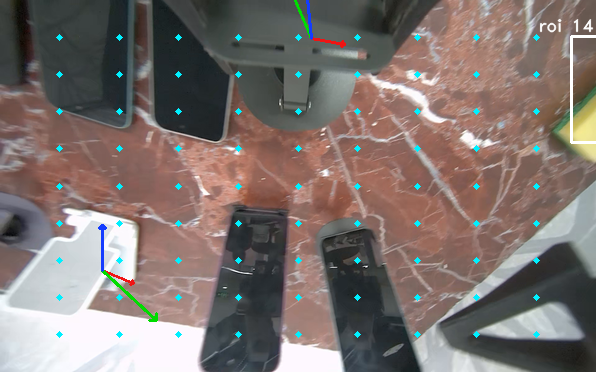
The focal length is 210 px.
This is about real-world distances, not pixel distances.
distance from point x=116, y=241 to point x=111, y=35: 21.3cm.
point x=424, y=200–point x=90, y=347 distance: 57.1cm.
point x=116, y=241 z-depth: 25.9cm.
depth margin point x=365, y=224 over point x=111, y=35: 12.7cm.
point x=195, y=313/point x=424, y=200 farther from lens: Point x=195, y=313.
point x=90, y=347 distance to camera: 34.3cm.
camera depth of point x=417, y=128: 24.9cm.
